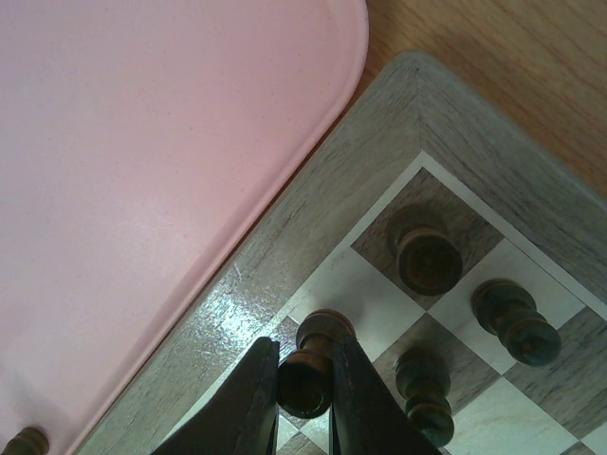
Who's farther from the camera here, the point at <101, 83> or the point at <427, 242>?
The point at <101, 83> is further away.

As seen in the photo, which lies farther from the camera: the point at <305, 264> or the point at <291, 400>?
That's the point at <305, 264>.

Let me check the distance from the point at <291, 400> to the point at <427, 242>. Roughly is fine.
Around 5 centimeters.

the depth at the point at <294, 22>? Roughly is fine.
Around 12 centimeters.

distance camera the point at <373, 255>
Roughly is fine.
11 centimeters from the camera.

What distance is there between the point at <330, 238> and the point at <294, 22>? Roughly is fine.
Around 7 centimeters, point to point.

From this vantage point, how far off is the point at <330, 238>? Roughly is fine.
11 centimeters.

